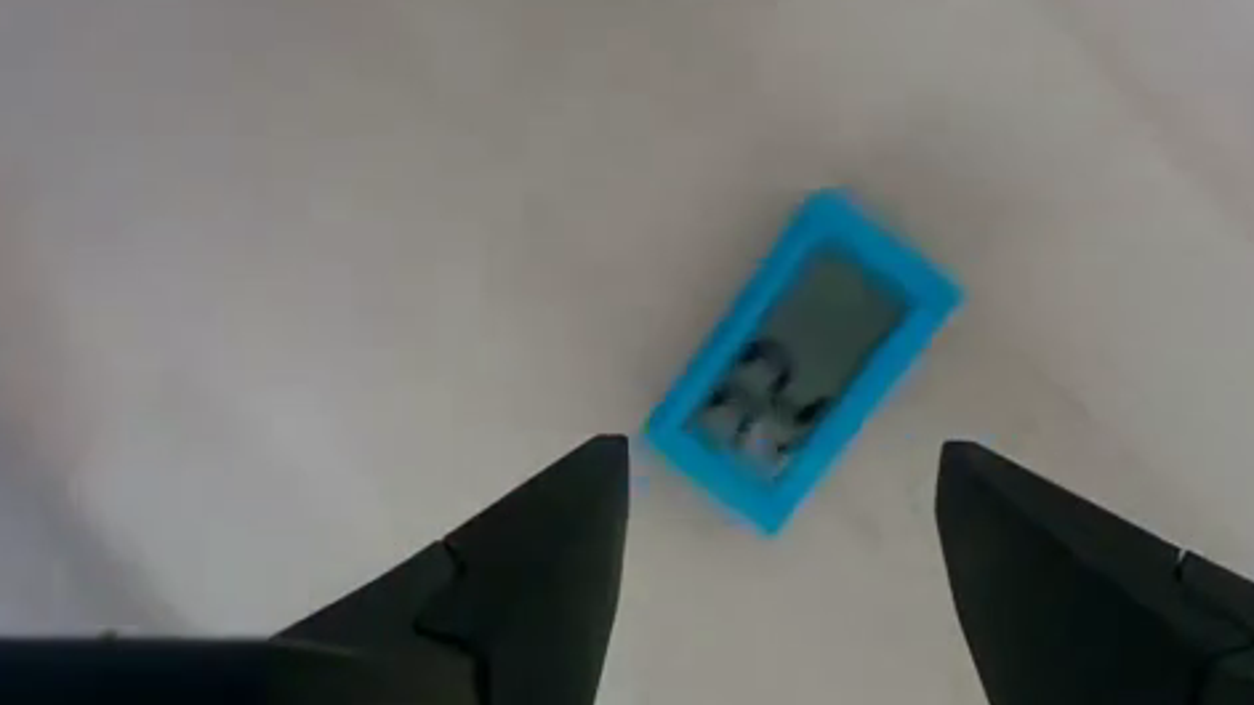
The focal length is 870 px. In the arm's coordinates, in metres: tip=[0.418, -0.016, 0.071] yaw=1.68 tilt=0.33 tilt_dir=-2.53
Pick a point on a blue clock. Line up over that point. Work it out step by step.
Blue clock: pixel (802, 360)
Spot straight below the gripper: (803, 401)
Error right in the image ~ 0.000 m
Error up in the image ~ 0.008 m
Image right, in the arm's axes = (cos(yaw), sin(yaw)) = (cos(1.68), sin(1.68)) = (-0.109, 0.994)
Image up, in the arm's axes = (-sin(yaw), cos(yaw)) = (-0.994, -0.109)
Move = error right * image right + error up * image up = 0.000 * (-0.109, 0.994) + 0.008 * (-0.994, -0.109) = (-0.008, -0.001) m
New position = tip + move = (0.418, -0.016) + (-0.008, -0.001) = (0.410, -0.017) m
Distance to move = sqrt((-0.008)**2 + (-0.001)**2) = 0.008 m
Already lined up (within 0.02 m)? 0.008 < 0.02, so yes
